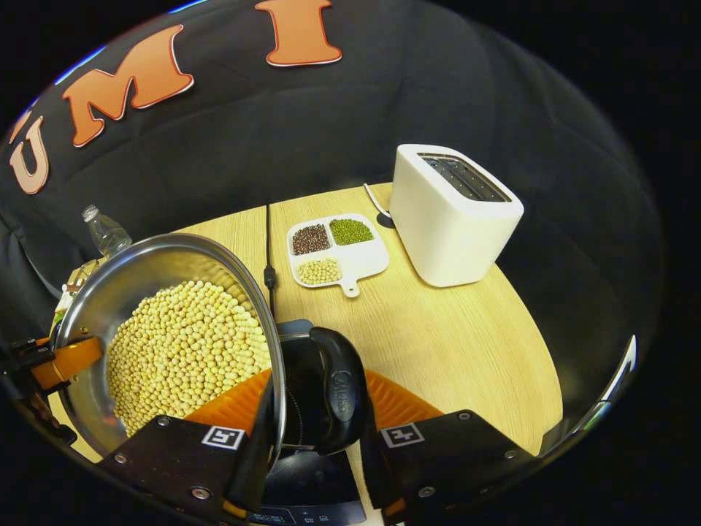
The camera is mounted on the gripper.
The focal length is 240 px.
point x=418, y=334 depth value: 10.5 in
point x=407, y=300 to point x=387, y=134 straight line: 18.8 in
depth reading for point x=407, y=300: 11.9 in
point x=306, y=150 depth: 19.8 in
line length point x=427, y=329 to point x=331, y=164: 19.4 in
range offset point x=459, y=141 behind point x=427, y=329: 11.3 in
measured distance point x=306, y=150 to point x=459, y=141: 18.1 in
